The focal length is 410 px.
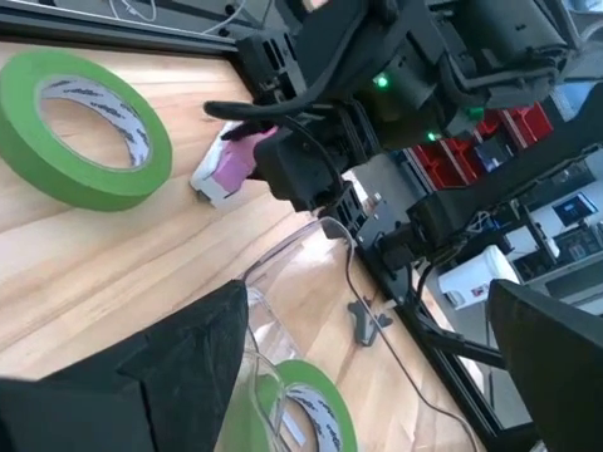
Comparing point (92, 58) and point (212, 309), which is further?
point (92, 58)

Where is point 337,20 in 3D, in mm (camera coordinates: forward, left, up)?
(229, -21, 116)

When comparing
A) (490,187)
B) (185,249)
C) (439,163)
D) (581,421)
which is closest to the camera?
(581,421)

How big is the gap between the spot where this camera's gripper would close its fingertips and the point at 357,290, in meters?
0.45

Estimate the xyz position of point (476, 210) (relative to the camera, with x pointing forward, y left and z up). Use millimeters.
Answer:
(521, -233, 21)

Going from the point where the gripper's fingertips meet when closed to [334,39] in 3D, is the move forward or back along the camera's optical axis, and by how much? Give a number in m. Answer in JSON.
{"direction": "forward", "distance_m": 0.121}

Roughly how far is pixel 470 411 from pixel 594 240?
14.659 feet

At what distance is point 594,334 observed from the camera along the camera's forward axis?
0.07 meters

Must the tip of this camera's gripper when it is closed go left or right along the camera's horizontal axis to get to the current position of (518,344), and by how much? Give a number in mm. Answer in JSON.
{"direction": "right", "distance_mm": 30}

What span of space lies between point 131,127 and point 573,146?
17.67 inches

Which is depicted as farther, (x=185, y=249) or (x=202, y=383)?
(x=185, y=249)

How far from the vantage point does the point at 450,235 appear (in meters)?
0.54

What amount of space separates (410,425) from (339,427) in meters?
0.19

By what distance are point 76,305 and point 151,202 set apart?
110 millimetres

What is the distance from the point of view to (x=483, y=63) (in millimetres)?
248

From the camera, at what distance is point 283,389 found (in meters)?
0.34

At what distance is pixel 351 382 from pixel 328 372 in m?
0.04

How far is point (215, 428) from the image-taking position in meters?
0.09

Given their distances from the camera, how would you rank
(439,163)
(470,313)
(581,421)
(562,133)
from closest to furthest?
(581,421) → (562,133) → (470,313) → (439,163)

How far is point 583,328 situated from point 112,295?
27.4 centimetres

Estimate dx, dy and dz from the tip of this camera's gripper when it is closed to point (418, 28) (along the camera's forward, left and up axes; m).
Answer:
(0.130, -0.051, 0.138)

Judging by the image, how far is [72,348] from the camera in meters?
0.24

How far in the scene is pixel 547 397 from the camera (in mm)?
78

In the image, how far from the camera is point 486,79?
9.67 inches

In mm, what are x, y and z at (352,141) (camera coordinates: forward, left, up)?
(292, -37, 61)

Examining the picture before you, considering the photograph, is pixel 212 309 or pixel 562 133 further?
pixel 562 133

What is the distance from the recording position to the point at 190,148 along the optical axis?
1.364ft
